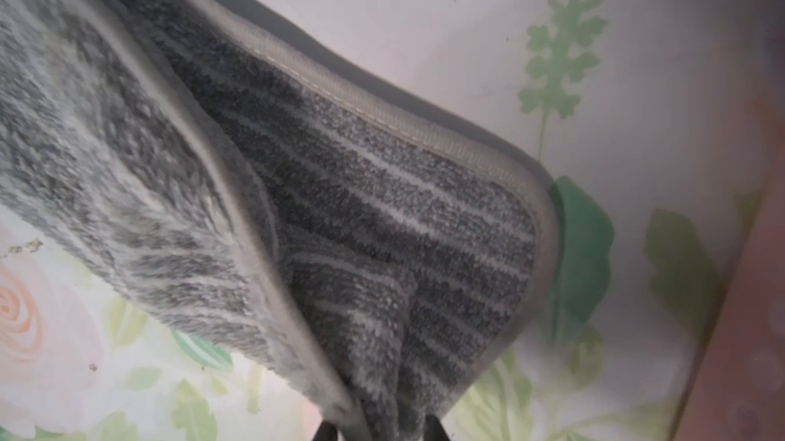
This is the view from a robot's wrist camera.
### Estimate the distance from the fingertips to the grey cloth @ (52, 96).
5.4 in

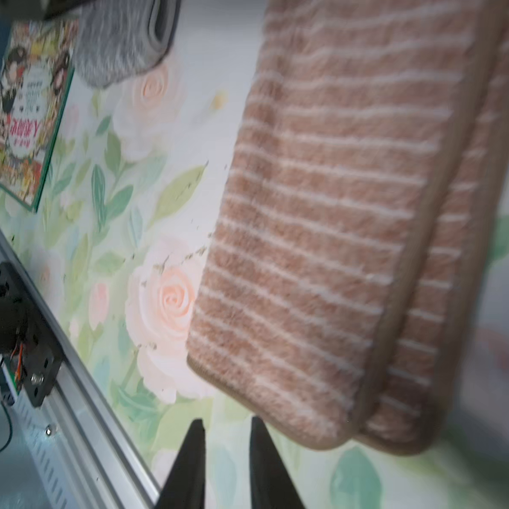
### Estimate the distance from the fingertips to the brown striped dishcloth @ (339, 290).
3.4 in

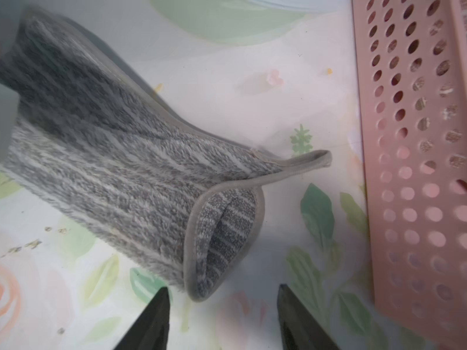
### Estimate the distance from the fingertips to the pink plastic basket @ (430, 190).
6.3 in

